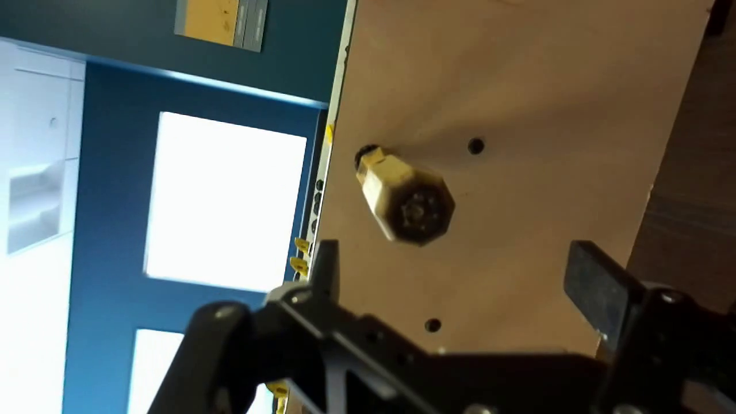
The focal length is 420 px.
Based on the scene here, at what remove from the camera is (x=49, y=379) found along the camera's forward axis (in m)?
2.879

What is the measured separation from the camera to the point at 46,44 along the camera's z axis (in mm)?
1712

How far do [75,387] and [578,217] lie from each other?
382.3cm

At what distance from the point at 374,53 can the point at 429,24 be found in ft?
0.160

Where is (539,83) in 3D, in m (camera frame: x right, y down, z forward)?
(0.138, -0.102, 0.347)

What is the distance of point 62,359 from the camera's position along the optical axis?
297.1 centimetres

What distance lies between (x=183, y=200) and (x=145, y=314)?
92.0 centimetres

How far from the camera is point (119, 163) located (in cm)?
269.0

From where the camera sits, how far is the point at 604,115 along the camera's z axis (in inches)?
14.17

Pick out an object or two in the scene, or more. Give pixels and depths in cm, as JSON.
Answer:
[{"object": "faceted handle", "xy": [417, 210], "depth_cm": 18.1}]

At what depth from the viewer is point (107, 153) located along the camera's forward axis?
2665 mm

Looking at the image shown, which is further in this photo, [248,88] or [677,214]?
[248,88]

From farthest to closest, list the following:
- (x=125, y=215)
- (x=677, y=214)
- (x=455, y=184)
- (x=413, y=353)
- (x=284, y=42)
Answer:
(x=125, y=215) → (x=284, y=42) → (x=677, y=214) → (x=455, y=184) → (x=413, y=353)

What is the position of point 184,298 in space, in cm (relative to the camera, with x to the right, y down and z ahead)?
(-134.3, 65.3, 304.0)

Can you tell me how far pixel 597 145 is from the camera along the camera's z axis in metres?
0.365

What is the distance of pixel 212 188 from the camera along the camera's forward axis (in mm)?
2821

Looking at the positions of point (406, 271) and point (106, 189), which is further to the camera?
point (106, 189)

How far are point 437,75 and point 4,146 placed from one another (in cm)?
262.8
